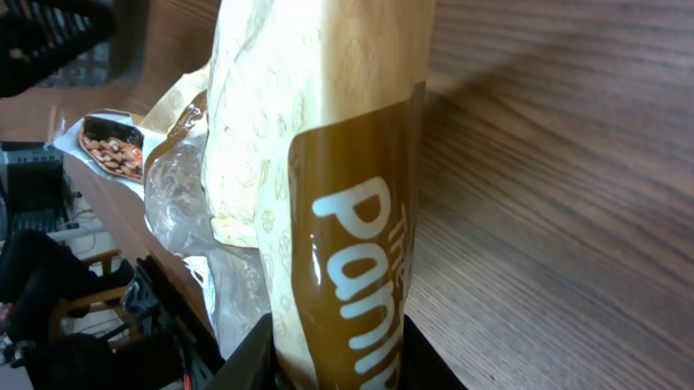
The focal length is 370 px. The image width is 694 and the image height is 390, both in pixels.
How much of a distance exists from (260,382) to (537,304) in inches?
7.53

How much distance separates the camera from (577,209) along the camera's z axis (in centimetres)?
19.4

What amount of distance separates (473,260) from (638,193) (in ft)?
0.298

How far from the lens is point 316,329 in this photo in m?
0.066

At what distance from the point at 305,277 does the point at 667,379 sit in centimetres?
20.9

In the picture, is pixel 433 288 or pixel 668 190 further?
pixel 433 288

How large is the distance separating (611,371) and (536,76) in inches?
6.27

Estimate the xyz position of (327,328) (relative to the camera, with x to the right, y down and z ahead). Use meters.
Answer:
(-0.003, 0.024, 0.065)

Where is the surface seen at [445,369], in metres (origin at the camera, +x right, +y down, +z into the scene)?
(0.017, 0.031, 0.065)

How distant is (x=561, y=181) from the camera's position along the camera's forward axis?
0.648 ft

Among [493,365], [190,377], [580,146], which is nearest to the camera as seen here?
[580,146]

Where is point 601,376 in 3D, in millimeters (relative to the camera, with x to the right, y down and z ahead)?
(134, 96, 194)

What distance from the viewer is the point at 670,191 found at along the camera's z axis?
17.0cm

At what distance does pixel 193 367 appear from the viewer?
0.427 meters

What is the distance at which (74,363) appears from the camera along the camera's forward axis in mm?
361

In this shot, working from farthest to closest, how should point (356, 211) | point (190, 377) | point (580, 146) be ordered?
1. point (190, 377)
2. point (580, 146)
3. point (356, 211)

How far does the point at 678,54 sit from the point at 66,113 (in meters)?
0.886

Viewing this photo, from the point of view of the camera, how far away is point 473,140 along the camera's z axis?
0.737ft

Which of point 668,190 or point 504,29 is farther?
point 504,29

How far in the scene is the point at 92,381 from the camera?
0.361 metres

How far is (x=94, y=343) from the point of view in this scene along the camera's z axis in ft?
1.279

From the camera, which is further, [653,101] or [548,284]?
[548,284]
